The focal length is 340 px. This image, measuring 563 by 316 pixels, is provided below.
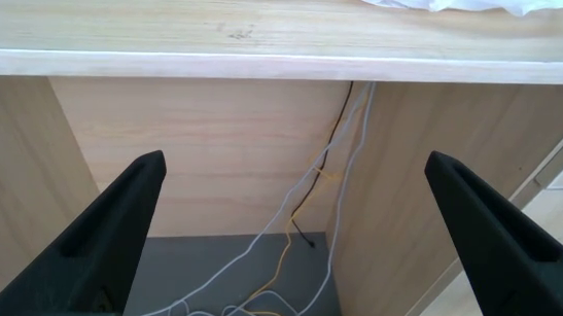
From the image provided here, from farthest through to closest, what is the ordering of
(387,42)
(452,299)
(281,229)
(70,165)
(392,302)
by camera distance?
(281,229) → (70,165) → (392,302) → (452,299) → (387,42)

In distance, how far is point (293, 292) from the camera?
1.079m

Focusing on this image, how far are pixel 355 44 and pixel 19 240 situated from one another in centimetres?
72.8

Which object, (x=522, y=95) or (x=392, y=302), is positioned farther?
(x=392, y=302)

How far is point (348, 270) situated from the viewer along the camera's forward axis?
0.988 m

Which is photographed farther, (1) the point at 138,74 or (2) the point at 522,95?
(2) the point at 522,95

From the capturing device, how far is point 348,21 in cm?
29.0

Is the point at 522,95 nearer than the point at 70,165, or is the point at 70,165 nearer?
the point at 522,95

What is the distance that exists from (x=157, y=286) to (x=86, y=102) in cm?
61.4

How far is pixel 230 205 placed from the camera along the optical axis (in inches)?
43.25

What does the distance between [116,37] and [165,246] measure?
105.3 cm

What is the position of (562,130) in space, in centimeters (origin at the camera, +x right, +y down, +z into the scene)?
(28.5, -2.8, 35.6)

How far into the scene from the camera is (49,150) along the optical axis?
75.0 centimetres

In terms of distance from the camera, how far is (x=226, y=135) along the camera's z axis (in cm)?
90.3

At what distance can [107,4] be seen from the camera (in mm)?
287

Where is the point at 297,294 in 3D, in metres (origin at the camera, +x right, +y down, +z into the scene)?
(0.054, 0.439, 1.077)

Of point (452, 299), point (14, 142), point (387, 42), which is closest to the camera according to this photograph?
point (387, 42)

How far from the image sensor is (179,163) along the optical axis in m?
0.954

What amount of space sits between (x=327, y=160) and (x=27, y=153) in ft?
2.328

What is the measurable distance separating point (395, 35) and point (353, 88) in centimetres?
58.6

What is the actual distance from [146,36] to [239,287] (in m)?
0.980

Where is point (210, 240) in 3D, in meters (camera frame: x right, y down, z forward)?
(-0.248, 0.292, 1.190)

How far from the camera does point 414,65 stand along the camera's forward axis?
9.41 inches
